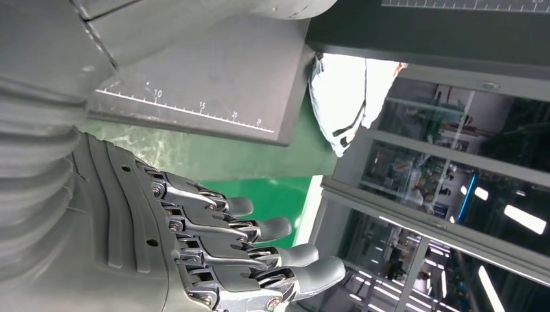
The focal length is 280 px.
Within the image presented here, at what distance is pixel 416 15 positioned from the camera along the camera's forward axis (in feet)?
0.991

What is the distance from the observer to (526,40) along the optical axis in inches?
10.14

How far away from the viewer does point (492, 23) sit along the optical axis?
270mm

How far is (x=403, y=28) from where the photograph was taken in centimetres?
30.8

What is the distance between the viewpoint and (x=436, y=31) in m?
0.292

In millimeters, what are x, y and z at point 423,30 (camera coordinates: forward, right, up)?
(298, 159, 139)

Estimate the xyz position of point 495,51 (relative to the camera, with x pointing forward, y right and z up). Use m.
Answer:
(0.268, 0.214, 0.106)

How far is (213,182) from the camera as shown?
1.220ft

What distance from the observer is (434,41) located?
0.292 metres

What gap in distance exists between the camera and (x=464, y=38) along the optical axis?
0.919ft

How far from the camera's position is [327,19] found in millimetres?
352

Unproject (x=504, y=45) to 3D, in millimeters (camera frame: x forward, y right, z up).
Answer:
(265, 220, 110)
